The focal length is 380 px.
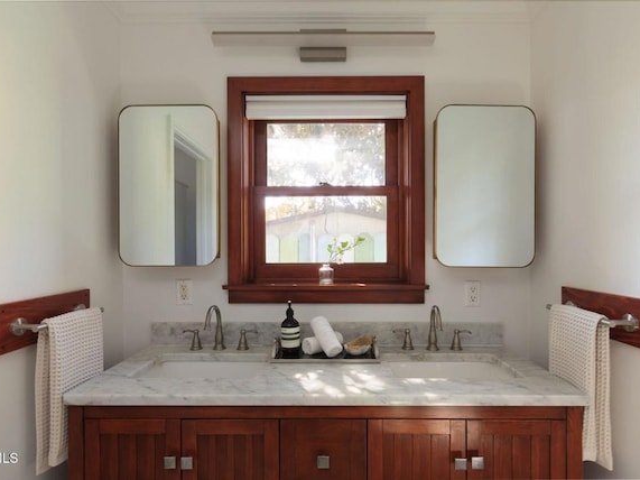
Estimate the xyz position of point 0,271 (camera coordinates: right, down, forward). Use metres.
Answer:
(-0.99, 0.10, 1.22)

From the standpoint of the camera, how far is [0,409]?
4.02ft

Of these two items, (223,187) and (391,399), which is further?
(223,187)

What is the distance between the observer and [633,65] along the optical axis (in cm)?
121

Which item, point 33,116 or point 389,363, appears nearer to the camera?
point 33,116

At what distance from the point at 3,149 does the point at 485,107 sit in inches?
72.7

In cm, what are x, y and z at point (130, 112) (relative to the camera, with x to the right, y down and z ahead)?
(-87, -58, 178)

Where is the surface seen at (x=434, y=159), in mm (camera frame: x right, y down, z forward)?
(540, -377, 1801)

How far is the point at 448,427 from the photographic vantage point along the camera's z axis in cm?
127

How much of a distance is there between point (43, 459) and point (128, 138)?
4.23ft

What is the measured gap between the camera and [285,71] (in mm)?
1876

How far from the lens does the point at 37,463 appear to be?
1.31 m

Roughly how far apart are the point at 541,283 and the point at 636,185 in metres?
0.67

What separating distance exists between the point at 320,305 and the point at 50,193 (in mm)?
1193

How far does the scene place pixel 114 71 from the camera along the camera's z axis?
1.85 m

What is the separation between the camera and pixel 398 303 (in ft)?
6.12

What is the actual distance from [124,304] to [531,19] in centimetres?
240

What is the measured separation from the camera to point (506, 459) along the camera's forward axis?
1.28 metres

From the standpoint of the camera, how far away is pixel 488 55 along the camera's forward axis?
1.84 metres

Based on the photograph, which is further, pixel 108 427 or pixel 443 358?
pixel 443 358

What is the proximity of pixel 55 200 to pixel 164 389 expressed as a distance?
31.9 inches
